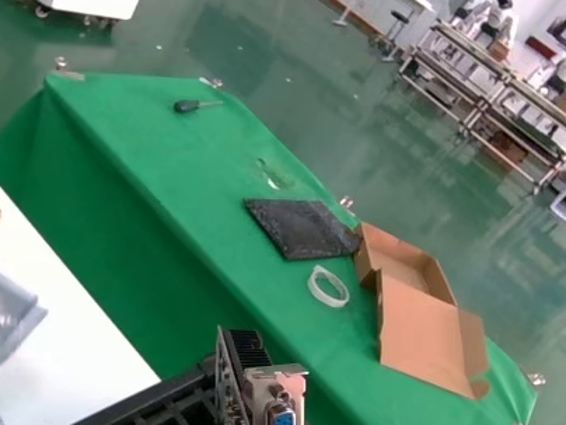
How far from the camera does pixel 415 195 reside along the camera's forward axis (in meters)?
4.167

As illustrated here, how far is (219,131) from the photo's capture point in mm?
1371

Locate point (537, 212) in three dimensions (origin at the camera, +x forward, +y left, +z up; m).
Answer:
(5.796, -2.603, -0.006)

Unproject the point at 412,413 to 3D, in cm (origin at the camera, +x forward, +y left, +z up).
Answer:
(95.2, -22.5, -35.0)

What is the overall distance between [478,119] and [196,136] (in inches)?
225.10

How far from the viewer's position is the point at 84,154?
1077 millimetres

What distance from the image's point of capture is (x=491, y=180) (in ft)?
18.750

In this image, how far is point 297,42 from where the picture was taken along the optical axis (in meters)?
5.596

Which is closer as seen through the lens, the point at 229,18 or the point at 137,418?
the point at 137,418

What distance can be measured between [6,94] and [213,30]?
2439 mm

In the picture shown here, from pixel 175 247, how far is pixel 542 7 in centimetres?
676.6

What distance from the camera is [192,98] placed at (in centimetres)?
142.6

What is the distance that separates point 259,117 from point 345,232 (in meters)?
2.446

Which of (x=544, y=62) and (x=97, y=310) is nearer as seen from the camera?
(x=97, y=310)

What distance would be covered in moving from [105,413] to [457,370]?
856 millimetres

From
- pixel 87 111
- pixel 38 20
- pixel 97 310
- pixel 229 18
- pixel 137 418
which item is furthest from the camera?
pixel 229 18

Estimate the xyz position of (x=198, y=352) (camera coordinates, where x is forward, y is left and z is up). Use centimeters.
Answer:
(100.5, 15.8, -26.1)

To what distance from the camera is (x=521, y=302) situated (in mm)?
3753

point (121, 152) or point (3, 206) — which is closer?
point (3, 206)

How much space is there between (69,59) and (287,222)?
2.109 metres

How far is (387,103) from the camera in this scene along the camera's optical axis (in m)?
5.770

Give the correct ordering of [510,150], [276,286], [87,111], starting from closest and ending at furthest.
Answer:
[276,286] < [87,111] < [510,150]

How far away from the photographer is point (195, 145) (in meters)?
1.249
